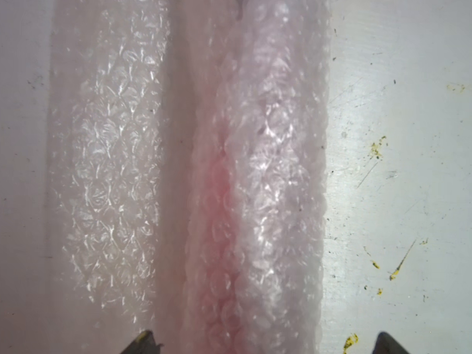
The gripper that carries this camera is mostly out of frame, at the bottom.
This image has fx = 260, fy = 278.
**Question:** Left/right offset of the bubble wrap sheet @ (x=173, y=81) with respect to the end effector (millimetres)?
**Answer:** 49 to the left

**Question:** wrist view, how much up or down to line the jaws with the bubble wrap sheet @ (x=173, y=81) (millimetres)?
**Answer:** 78 up

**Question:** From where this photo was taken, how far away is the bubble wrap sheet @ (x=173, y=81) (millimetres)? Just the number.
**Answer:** 146

